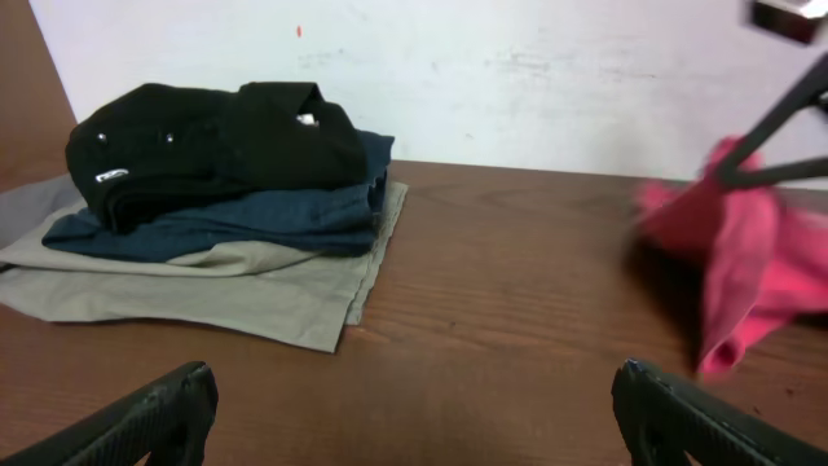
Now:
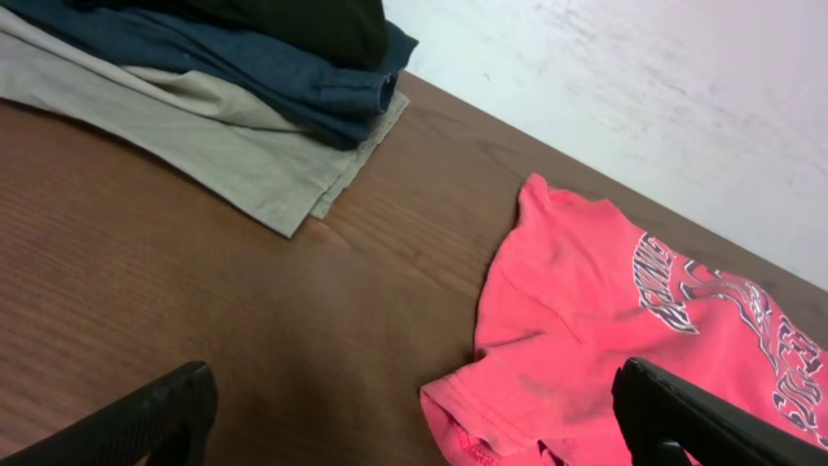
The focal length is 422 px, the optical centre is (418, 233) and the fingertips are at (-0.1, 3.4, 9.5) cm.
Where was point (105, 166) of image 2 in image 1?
[172, 347]
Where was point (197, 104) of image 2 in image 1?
[228, 268]
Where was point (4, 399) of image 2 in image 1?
out of view
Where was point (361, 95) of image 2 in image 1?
[352, 209]
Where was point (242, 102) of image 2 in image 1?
[262, 252]
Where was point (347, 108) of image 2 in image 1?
[345, 223]
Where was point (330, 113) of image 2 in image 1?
[335, 232]
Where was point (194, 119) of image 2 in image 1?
[229, 281]
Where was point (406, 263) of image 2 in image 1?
[444, 336]
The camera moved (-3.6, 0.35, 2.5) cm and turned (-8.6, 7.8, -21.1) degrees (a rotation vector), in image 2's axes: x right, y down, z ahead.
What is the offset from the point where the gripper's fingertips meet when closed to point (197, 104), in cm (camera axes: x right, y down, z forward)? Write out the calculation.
Match in image 1: (228, 268)
Lens distortion: small
Without the rotation = (228, 268) rotated by (8.6, -7.8, 21.1) degrees = (165, 118)
Shift in x = 165 - 197 = -32 px
Pixels from centre = 165 - 418 = -253 px
Depth = (focal length * move right - pixels from centre * move ahead) / shift = (422 * (-3.6) - (-253) * 2.5) / (-32) = (-1519.2 - (-632.5)) / (-32) = -886.7 / (-32) = 27.7 cm
Right of the camera: about -14.6 cm
Down from the camera: about -8.6 cm
Offset = (right, down, depth) - fingertips = (-14.6, -8.6, 27.7) - (-0.1, 3.4, 9.5) = (-14.5, -12.0, 18.2) cm
Between the fingers? no
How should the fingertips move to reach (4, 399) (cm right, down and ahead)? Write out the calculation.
Match in image 1: out of view, so can't triangulate
Depth by eye: about 16.0 cm
Right of the camera = (x - centre x) * depth / focal length = (4 - 418) * 16.0 / 422 = -15.7 cm
Down from the camera = (y - centre y) * depth / focal length = (399 - 233) * 16.0 / 422 = 6.3 cm
Offset = (right, down, depth) - fingertips = (-15.7, 6.3, 16.0) - (-0.1, 3.4, 9.5) = (-15.6, 2.9, 6.5) cm
Between the fingers? no
